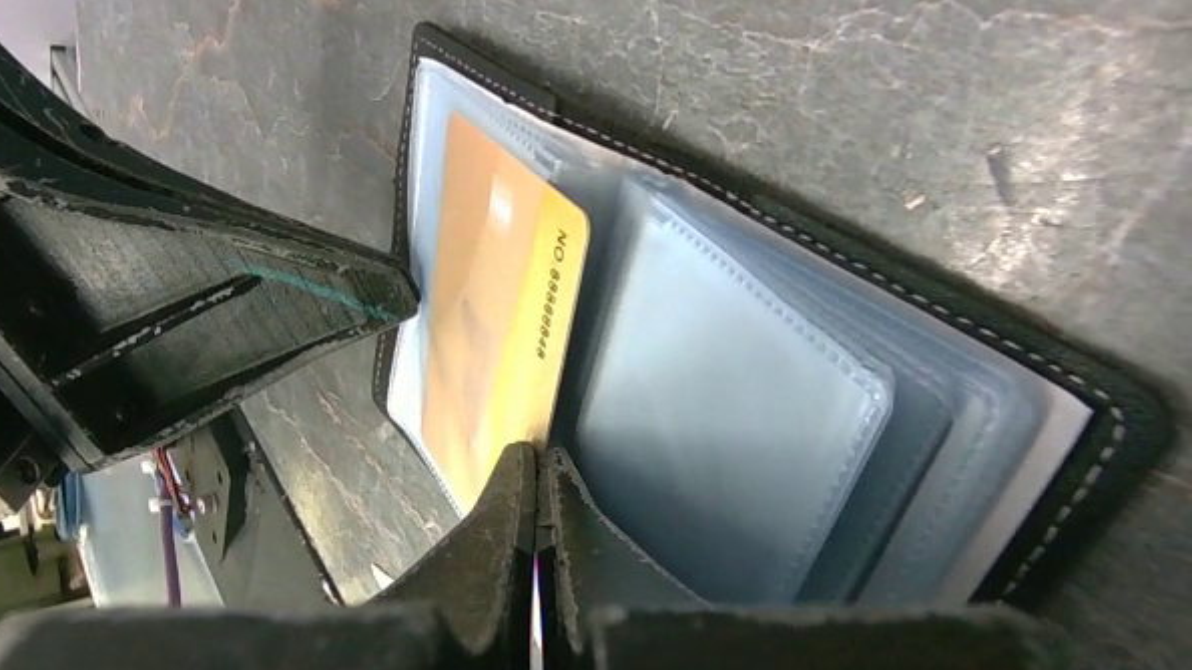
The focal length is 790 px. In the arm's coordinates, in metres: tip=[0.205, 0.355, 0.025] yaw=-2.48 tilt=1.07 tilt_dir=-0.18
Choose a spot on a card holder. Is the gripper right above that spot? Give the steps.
Card holder: at (988, 438)
Where the gripper would land: (590, 449)
Gap right in the picture: about 0.078 m
Gap up in the picture: about 0.018 m
Picture right, in the arm's axes = (cos(yaw), sin(yaw)) = (cos(-2.48), sin(-2.48)) = (-0.789, -0.614)
Picture up, in the arm's axes = (-sin(yaw), cos(yaw)) = (0.614, -0.789)
Move = gap right * picture right + gap up * picture up = 0.078 * (-0.789, -0.614) + 0.018 * (0.614, -0.789) = (-0.050, -0.062) m
Goal = tip + move = (0.205, 0.355) + (-0.050, -0.062) = (0.155, 0.293) m
Length of the move = sqrt((-0.050)^2 + (-0.062)^2) = 0.080 m
Lined up (within 0.02 m)? 0.080 >= 0.02, so no
